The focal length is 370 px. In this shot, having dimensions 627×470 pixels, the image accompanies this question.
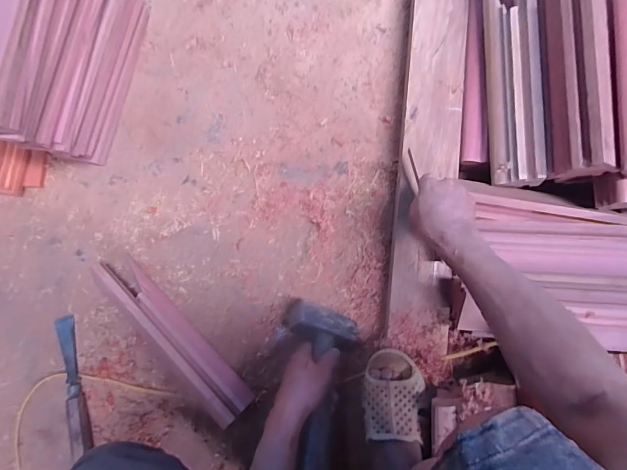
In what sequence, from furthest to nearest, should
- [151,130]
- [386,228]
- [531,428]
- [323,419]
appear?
[151,130] → [386,228] → [323,419] → [531,428]

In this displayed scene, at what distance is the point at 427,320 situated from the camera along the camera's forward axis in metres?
0.62

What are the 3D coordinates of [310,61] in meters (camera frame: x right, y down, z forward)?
(-0.006, -0.356, 0.768)

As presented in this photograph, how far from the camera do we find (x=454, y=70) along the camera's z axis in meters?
0.67

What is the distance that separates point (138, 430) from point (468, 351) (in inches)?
24.37

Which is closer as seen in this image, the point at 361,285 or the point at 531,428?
the point at 531,428

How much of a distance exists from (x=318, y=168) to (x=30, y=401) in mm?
716

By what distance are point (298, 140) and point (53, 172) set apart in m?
0.52

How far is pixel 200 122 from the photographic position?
76.7 centimetres

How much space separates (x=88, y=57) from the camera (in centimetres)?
67.5

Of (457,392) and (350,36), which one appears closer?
(457,392)

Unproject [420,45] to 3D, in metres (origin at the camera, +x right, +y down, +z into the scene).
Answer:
(0.194, -0.344, 0.679)

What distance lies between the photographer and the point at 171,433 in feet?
2.27

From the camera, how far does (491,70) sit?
0.62 metres

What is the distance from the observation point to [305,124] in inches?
29.65

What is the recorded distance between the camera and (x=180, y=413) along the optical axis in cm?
70.1

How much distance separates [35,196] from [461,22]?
91.5 centimetres

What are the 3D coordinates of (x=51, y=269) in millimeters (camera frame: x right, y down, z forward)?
(-535, 69, 765)

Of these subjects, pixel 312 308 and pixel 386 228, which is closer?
pixel 312 308

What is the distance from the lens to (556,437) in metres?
0.25

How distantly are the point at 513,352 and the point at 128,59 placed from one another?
85.7 cm

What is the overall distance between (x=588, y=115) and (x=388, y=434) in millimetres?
524

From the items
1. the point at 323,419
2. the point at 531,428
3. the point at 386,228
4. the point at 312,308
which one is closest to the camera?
the point at 531,428
